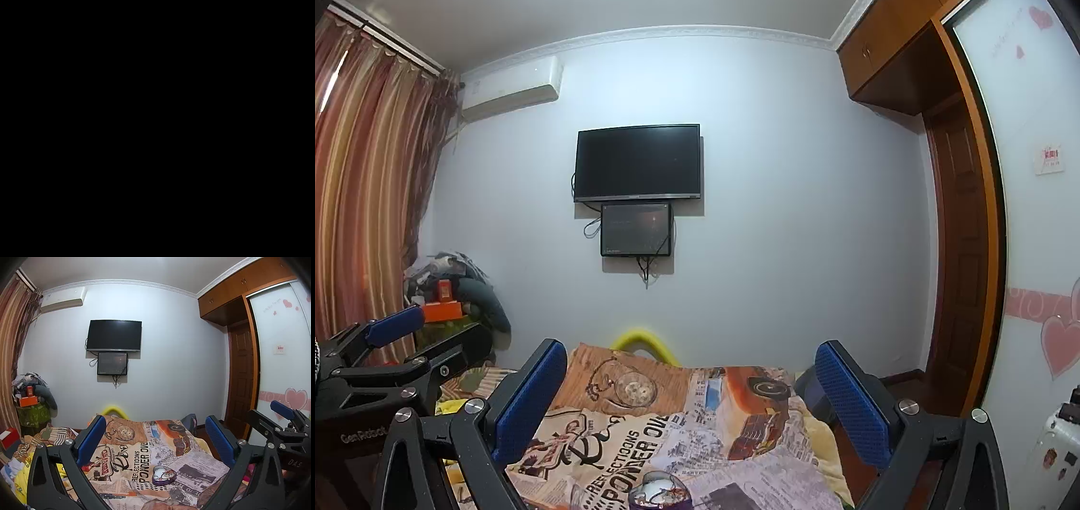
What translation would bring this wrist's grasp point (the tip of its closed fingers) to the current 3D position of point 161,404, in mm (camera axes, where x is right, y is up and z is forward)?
(76, -294, 1613)

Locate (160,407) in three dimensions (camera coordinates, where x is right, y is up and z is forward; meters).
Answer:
(0.073, -0.367, 1.744)

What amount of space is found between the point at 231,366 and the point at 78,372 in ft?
8.482

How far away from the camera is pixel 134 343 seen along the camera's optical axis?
150.3 centimetres

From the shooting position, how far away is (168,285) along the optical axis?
5.268ft

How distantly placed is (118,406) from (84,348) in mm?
927

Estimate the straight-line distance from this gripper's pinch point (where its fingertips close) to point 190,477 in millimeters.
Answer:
439

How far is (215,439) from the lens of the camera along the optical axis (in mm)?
89

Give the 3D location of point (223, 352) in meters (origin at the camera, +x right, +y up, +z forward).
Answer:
(1.345, 0.595, 2.065)

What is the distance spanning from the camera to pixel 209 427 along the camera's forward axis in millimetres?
104

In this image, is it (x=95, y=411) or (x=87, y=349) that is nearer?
(x=87, y=349)

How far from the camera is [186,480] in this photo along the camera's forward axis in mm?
343

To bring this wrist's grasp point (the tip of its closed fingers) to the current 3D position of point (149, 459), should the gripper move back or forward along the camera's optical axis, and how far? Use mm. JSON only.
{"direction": "forward", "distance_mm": 353}

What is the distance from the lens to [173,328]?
5.637 feet

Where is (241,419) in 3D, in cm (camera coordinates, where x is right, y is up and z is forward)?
(153.1, -65.5, 165.5)

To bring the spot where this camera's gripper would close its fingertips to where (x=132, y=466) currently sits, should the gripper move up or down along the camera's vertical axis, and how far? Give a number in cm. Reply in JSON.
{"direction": "down", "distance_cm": 34.0}

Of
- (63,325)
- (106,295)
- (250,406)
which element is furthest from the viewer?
(250,406)

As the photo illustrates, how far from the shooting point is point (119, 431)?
2.447 ft

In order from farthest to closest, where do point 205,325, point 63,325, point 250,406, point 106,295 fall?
point 205,325
point 250,406
point 106,295
point 63,325

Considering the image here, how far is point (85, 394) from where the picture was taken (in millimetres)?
1419

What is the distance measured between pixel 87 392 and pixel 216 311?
2292 millimetres

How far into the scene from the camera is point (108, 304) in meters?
1.402

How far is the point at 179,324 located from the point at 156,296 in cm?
62.3

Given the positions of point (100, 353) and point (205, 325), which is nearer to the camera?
point (100, 353)

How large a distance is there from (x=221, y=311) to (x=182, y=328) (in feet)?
2.443

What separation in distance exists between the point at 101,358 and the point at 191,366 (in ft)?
4.392
